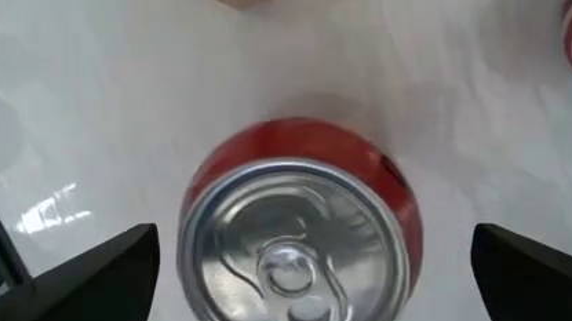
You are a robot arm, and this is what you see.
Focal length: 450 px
claw tip to the red can at pixel x=302, y=261 distance:
0.6 inches
